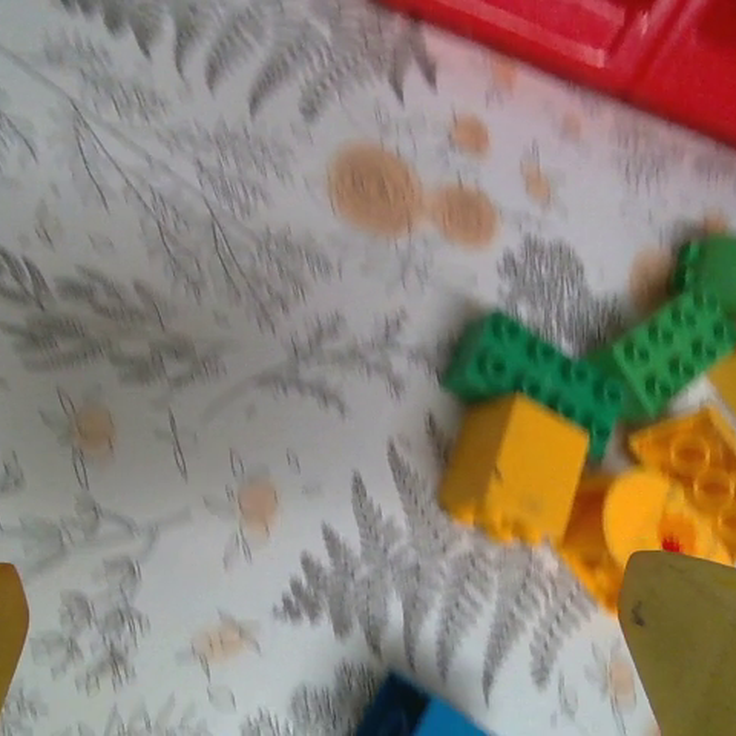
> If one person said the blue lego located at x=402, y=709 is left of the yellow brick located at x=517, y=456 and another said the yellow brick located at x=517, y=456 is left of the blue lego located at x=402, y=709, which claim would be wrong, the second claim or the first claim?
The second claim.
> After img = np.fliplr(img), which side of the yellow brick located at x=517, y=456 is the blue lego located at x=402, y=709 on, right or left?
Right.
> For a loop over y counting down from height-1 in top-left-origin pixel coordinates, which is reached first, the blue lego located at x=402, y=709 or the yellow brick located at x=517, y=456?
The blue lego.
